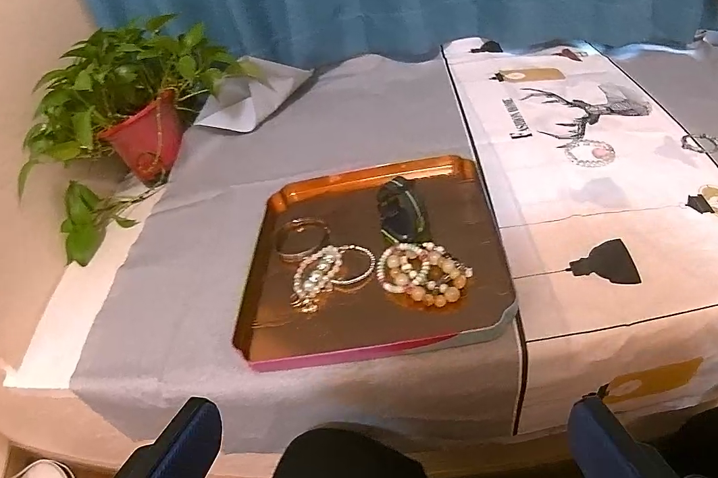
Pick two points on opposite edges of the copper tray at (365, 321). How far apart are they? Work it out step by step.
True size ≈ 25.7 cm
Edge pixels: (247, 282), (499, 242)
Size in the image = √((499 − 247)² + (282 − 242)²) = 255 px
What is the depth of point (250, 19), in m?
0.648
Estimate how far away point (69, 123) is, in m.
0.467
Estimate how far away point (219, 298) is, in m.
0.417
